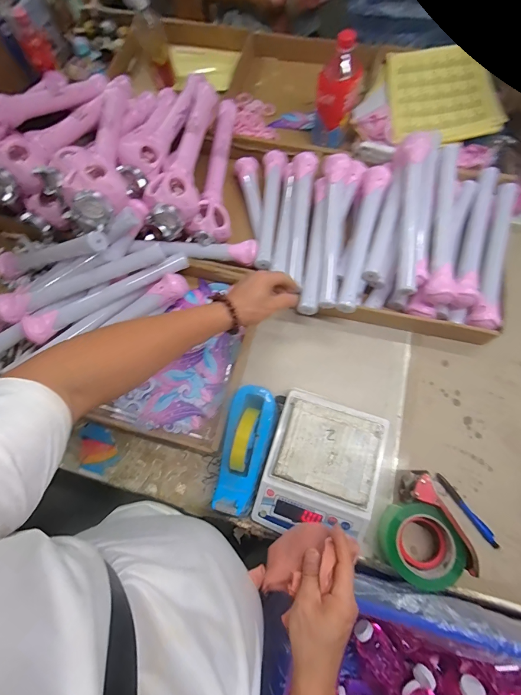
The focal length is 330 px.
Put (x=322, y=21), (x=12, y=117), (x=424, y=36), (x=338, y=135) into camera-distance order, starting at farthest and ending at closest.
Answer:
(x=322, y=21), (x=424, y=36), (x=338, y=135), (x=12, y=117)

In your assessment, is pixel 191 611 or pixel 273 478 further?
pixel 273 478

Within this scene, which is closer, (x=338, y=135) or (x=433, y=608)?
(x=433, y=608)

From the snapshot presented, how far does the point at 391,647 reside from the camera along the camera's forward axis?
584 mm

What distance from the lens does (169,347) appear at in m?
0.40

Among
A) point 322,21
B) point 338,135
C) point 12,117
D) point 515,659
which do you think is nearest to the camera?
point 515,659

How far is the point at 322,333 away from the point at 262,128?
589mm

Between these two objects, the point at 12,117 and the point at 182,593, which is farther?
the point at 12,117

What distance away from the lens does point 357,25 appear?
35.62 inches

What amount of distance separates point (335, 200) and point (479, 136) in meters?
0.37

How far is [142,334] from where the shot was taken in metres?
0.37

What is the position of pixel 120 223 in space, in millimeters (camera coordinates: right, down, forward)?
(-248, -220, 584)

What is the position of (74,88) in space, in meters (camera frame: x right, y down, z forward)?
(-0.418, -0.581, 0.741)

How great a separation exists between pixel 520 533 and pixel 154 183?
87.5cm

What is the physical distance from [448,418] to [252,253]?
486mm

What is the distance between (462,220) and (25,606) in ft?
2.74

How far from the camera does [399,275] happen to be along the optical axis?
589mm

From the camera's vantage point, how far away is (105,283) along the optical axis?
0.62 metres

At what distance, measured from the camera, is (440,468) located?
570 mm

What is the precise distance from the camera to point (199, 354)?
637 millimetres

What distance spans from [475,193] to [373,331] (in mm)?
362

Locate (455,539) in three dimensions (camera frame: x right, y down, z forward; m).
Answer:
(0.283, 0.280, 0.480)

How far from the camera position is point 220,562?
36.4 centimetres
